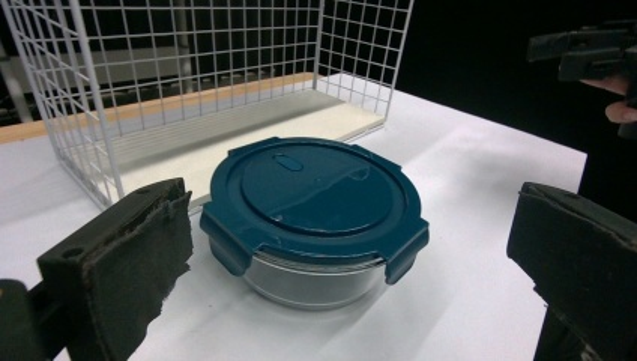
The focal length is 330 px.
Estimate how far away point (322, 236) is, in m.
0.191
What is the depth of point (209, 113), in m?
0.445
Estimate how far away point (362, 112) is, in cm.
52.7
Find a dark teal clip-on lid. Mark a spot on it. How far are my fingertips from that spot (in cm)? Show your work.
Where the fingertips would meet: at (346, 202), depth ≈ 11.4 cm
Dark teal clip-on lid: at (313, 215), depth ≈ 20.3 cm
Ahead = object depth − fingertip depth = 20.3 − 11.4 = 8.9 cm
Right of the fingertips ≈ -1.3 cm
Down from the fingertips ≈ 1.4 cm
Total distance = √(ahead² + right² + down²) = √(8.9² + (-1.3)² + 1.4²) = 9.1 cm
